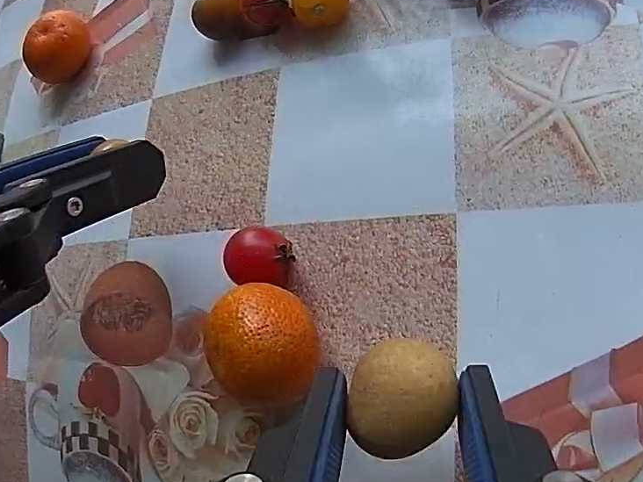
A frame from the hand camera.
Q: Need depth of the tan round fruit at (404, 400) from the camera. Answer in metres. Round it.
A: 0.11 m
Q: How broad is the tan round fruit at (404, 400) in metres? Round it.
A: 0.02 m
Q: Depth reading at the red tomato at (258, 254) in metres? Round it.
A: 0.16 m
